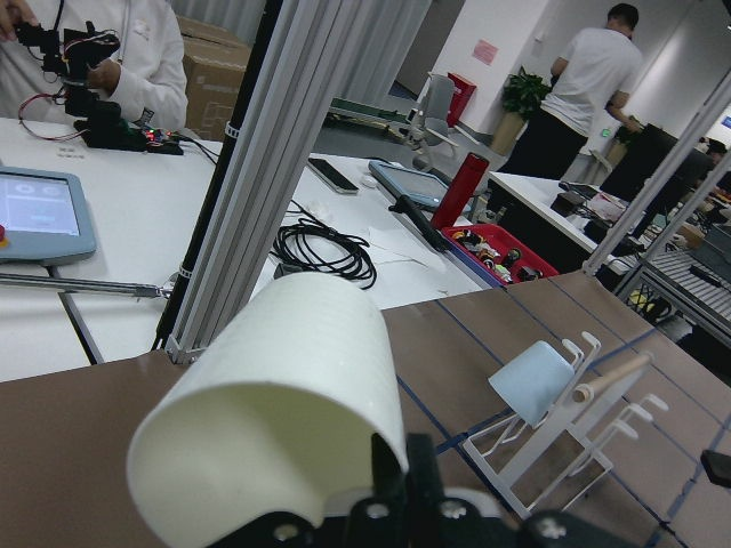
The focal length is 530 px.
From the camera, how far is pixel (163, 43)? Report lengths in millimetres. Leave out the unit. 1416
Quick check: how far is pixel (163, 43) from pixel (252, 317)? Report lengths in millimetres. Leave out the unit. 1484
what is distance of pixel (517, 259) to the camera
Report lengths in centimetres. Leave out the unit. 146.5
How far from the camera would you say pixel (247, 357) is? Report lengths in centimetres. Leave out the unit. 14.6
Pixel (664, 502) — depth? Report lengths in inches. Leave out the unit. 30.6
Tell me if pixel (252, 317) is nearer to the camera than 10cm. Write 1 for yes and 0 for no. 0
